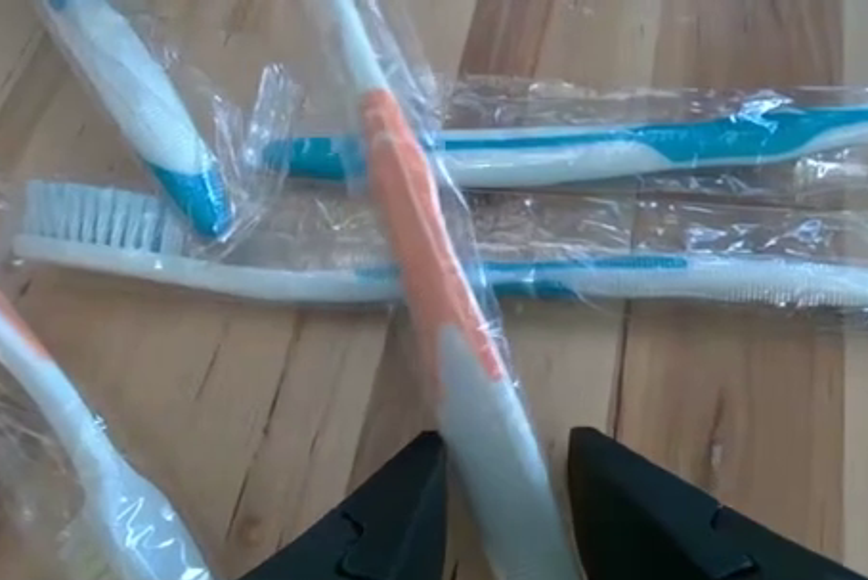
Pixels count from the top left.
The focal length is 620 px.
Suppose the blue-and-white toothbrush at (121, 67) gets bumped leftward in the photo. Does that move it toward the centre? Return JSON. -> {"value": "no"}
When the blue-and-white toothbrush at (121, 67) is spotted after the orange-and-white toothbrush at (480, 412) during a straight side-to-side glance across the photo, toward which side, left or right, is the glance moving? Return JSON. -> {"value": "left"}
